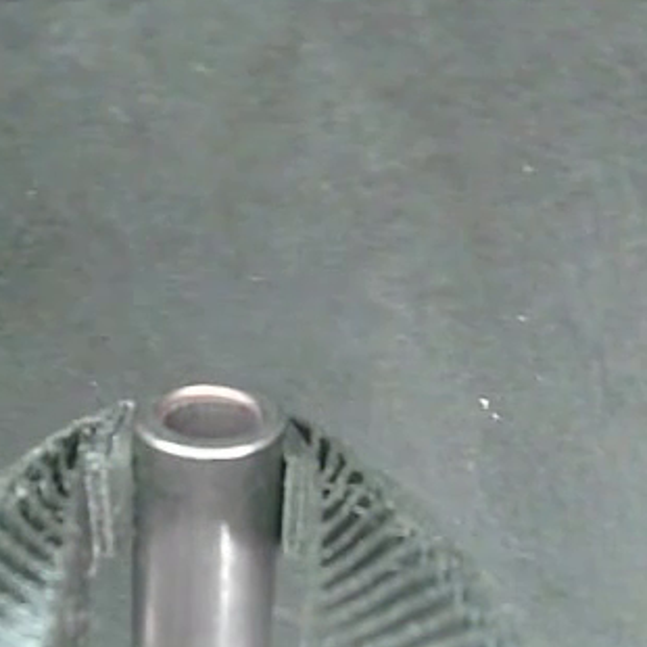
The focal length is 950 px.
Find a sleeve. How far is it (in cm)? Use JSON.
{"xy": [207, 543], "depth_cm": 11.9}
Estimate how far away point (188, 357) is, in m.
0.21
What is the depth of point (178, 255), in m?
0.20
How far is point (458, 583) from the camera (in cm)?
9.5
